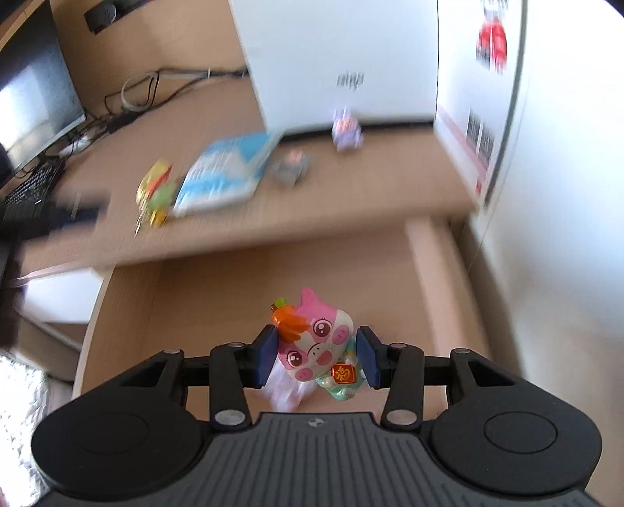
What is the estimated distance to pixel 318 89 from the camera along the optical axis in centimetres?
26.1

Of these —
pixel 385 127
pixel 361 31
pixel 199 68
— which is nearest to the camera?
pixel 361 31

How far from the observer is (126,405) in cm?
5.2

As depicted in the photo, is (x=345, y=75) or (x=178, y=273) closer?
(x=345, y=75)

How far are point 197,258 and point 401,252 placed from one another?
0.968ft

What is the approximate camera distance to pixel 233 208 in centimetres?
27.3

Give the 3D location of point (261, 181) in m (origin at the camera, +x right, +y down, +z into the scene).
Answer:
(-0.059, -0.091, 0.291)

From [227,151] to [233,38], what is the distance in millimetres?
469

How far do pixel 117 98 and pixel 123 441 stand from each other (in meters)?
0.88

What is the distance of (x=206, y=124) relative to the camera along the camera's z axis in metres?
0.41

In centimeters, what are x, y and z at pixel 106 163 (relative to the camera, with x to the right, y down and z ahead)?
(-38.5, -19.2, 40.3)

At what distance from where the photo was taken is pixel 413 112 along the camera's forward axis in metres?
0.27

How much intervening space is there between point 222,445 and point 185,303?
1.193 feet

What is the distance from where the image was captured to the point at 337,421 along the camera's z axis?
0.189ft

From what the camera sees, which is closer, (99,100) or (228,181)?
(228,181)

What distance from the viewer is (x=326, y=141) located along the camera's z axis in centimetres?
32.0

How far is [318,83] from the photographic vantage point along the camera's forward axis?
255 millimetres

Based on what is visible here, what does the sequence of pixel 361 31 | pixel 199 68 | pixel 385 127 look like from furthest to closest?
pixel 199 68 > pixel 385 127 > pixel 361 31

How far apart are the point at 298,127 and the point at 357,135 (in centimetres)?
6.7

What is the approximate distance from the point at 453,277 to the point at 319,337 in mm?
175

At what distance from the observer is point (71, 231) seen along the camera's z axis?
303 millimetres

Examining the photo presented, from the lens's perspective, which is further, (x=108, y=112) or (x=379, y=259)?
(x=108, y=112)

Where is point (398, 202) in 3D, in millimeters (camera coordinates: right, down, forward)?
(73, -60, 253)
